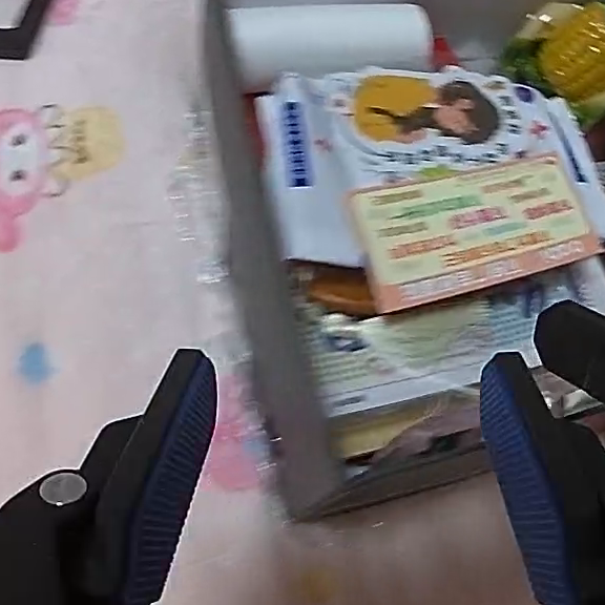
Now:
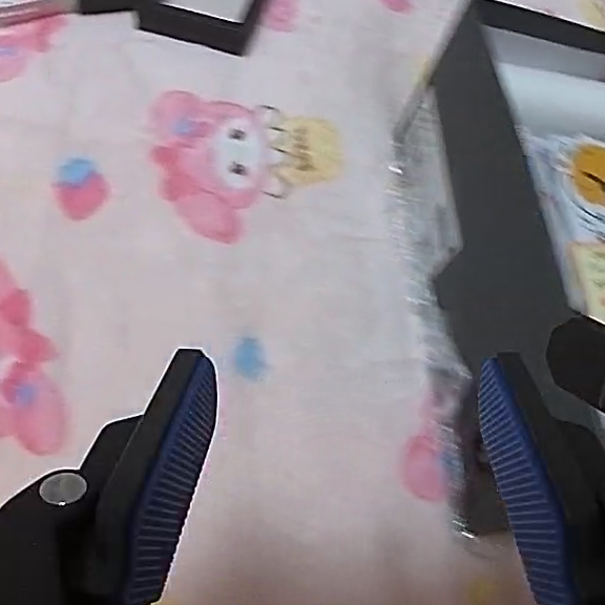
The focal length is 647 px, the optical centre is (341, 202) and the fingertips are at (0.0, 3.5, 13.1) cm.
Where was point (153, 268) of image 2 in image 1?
out of view
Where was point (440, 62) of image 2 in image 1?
[206, 21]
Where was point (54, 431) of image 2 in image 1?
out of view
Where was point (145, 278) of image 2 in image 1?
out of view
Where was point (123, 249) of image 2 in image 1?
out of view
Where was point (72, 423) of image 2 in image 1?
out of view
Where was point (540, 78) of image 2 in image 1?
[309, 14]
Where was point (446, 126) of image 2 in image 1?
[212, 88]
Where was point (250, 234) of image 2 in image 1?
[29, 239]
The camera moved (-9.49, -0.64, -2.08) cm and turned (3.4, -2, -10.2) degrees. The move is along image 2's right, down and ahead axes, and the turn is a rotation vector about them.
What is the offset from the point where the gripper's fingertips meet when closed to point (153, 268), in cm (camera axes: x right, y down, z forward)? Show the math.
Same point in image 1: out of view, so can't triangulate
Depth ≈ 28.2 cm
Right of the camera ≈ -8.5 cm
Down from the camera ≈ 3.0 cm
Offset = (right, down, depth) - fingertips = (-8.5, 3.0, 28.2) - (0.0, 3.5, 13.1) = (-8.5, -0.5, 15.1) cm
Between the fingers? no
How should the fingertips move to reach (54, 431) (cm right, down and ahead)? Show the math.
Same point in image 1: out of view, so can't triangulate
Depth ≈ 23.4 cm
Right of the camera ≈ -11.8 cm
Down from the camera ≈ 9.4 cm
Offset = (right, down, depth) - fingertips = (-11.8, 9.4, 23.4) - (0.0, 3.5, 13.1) = (-11.8, 5.9, 10.3) cm
Between the fingers? no
